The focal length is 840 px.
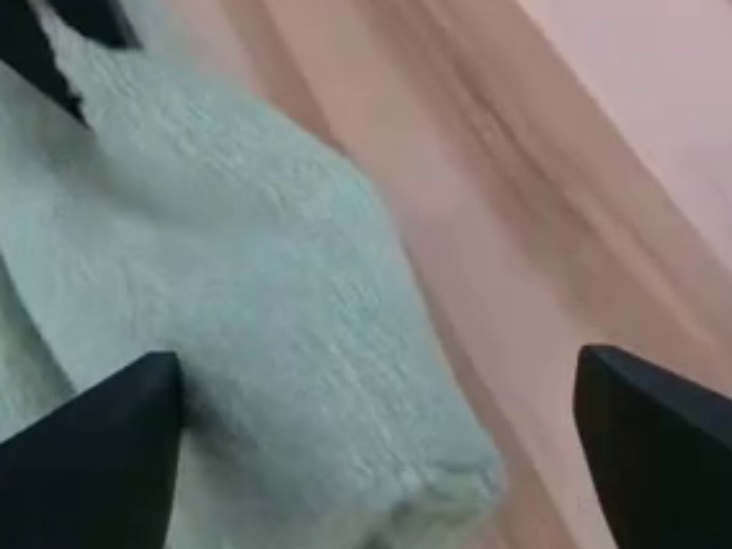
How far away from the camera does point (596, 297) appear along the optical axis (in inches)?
5.51

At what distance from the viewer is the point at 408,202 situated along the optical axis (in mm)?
151

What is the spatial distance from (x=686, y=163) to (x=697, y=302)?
0.026m

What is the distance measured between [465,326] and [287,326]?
0.033 meters

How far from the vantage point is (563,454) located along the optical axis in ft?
0.429

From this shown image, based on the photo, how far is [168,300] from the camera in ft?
0.420

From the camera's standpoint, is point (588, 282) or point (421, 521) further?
point (588, 282)

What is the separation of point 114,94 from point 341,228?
46mm

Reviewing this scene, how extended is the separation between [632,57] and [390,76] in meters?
0.045

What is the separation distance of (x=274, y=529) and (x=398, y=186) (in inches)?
2.59

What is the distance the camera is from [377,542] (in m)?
0.116

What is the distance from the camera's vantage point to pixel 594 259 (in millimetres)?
143

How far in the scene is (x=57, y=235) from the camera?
0.139 m

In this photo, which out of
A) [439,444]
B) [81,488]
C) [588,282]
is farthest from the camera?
[588,282]

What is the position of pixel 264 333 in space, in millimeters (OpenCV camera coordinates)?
(-15, 9, 122)

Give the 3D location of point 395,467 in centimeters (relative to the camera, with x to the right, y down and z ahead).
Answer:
(0.4, 2.5, 11.2)

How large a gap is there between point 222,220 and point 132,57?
0.109 ft

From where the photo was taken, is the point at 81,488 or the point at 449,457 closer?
the point at 81,488

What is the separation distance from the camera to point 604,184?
0.148 m

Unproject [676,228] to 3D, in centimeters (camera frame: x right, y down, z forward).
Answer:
(5.1, -0.8, 14.3)

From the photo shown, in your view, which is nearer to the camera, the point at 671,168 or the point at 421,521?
the point at 421,521

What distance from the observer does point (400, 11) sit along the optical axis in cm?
16.9

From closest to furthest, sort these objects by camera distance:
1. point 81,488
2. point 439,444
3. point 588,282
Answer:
1. point 81,488
2. point 439,444
3. point 588,282
